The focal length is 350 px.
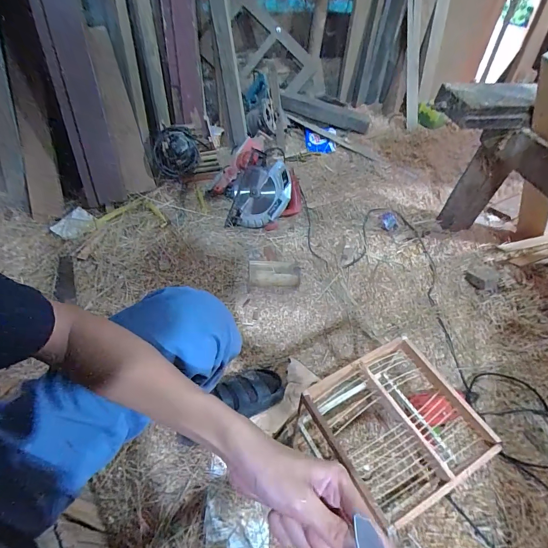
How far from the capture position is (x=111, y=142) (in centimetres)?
126.1

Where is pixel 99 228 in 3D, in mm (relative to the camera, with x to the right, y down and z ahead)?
(-597, -154, 1182)

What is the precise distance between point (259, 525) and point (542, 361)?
854 mm

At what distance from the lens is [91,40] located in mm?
1138

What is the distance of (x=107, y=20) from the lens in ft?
3.719

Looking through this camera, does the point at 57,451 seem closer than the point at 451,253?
Yes

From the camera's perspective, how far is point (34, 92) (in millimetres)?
1093

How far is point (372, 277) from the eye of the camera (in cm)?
117.0

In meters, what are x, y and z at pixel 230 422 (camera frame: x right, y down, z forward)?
(-0.039, 0.134, 0.311)

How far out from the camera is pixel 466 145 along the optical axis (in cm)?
161.4

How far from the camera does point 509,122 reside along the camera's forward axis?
88.4 centimetres

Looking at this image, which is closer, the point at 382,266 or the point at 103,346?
the point at 103,346

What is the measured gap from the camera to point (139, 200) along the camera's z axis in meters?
1.262

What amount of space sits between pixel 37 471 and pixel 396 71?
6.795 feet

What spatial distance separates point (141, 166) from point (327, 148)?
82.7cm

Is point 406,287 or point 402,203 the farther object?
point 402,203

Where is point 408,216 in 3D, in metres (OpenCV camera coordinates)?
(0.536, -0.229, 1.381)

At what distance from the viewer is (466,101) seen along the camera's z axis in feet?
2.896

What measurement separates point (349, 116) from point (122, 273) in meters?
1.261

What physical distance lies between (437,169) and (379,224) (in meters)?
0.578

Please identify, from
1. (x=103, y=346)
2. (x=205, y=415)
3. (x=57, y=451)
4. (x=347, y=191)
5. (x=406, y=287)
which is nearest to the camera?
(x=205, y=415)

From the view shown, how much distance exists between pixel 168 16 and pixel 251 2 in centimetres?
45.6

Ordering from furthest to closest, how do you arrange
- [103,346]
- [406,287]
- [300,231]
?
[300,231], [406,287], [103,346]
